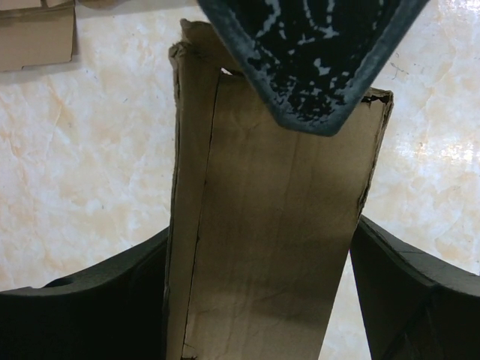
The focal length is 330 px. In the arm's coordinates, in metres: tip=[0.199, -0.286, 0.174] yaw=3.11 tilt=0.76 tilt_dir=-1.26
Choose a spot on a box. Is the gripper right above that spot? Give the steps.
Box: at (4, 39)
Going straight down, the gripper lands at: (273, 222)
Gap right in the picture: about -0.352 m
Gap up in the picture: about 0.137 m
Picture right, in the arm's axes = (cos(yaw), sin(yaw)) = (cos(3.11), sin(3.11)) = (-1.000, 0.032)
Picture up, in the arm's axes = (-sin(yaw), cos(yaw)) = (-0.032, -1.000)
Move = gap right * picture right + gap up * picture up = -0.352 * (-1.000, 0.032) + 0.137 * (-0.032, -1.000) = (0.348, -0.148) m
Target = tip + move = (0.199, -0.286) + (0.348, -0.148) = (0.547, -0.434) m
Distance to move = sqrt(0.348^2 + (-0.148)^2) = 0.378 m
Lined up (within 0.02 m)? 0.378 >= 0.02, so no
